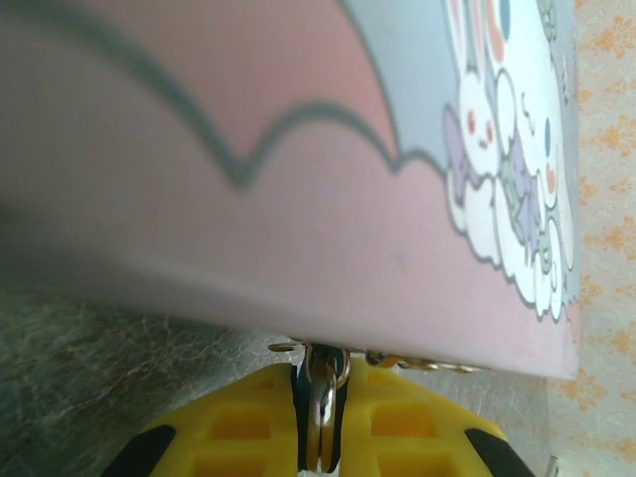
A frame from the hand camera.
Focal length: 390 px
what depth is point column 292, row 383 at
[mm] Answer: roughly 81 mm
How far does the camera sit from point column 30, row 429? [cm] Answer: roughly 7.1 cm
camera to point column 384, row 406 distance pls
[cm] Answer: roughly 7.1 cm
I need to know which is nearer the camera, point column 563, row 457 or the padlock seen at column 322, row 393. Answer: the padlock seen at column 322, row 393
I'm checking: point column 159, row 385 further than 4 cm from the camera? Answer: yes
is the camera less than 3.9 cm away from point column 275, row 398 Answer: no
